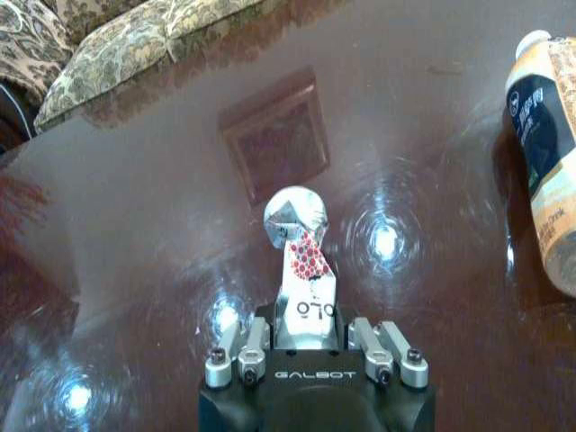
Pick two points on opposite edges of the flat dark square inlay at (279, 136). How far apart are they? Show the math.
Physical size ≈ 13.8 cm
Edges: (232, 156), (322, 119)
Apparent size = √((322 − 232)² + (156 − 119)²) = 97 px
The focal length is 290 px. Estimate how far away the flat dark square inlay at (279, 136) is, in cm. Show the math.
Distance = focal length × physical size ÷ apparent size = 290 × 13.8 ÷ 97 = 41.3 cm
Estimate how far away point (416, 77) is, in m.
0.405
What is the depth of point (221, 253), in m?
0.339
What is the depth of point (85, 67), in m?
1.046
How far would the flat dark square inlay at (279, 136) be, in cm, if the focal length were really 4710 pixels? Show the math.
Distance = focal length × physical size ÷ apparent size = 4710 × 13.8 ÷ 97 = 670.1 cm
